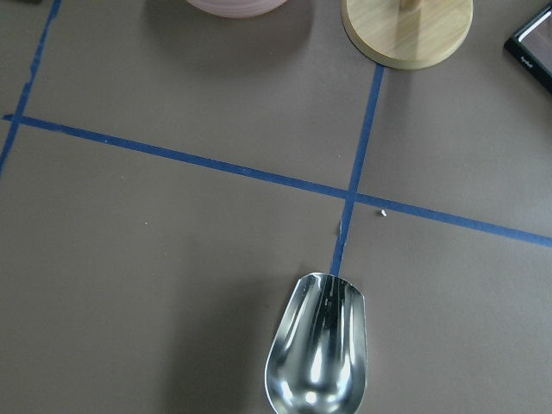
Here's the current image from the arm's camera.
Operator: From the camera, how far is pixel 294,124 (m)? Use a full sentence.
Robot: The depth of pixel 294,124 is 0.459 m.
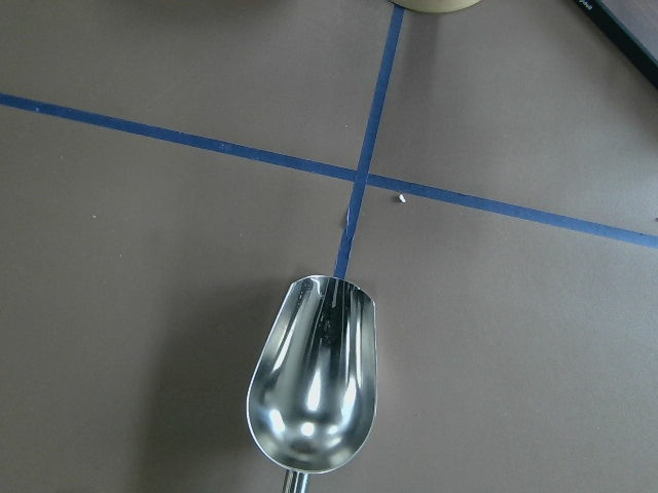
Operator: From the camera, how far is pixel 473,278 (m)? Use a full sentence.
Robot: The depth of pixel 473,278 is 0.408 m.
